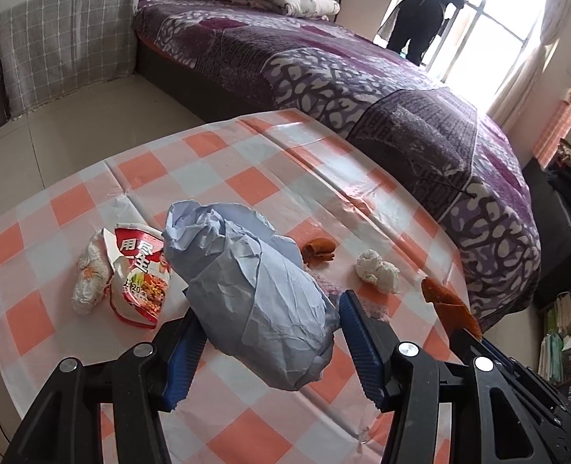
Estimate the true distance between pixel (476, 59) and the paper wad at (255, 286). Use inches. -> My estimate is 106.2 in.
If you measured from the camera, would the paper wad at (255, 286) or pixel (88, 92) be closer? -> Looks like the paper wad at (255, 286).
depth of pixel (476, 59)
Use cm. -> Around 155.9 cm.
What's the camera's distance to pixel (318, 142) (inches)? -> 19.2 in or so.
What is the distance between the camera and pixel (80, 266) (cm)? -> I'd say 20.8 cm.
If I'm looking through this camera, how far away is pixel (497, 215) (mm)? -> Its depth is about 436 mm.
